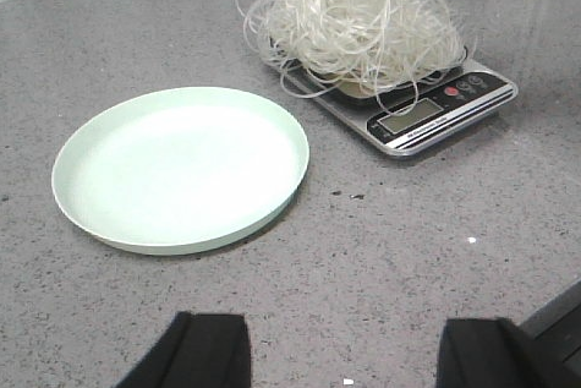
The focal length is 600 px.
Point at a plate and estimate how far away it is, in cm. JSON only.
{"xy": [180, 168], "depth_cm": 45.8}
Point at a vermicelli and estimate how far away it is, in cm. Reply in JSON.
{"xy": [354, 14], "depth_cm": 45.7}
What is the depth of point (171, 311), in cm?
36.5
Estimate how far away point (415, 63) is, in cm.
47.7
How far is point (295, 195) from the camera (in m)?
0.442
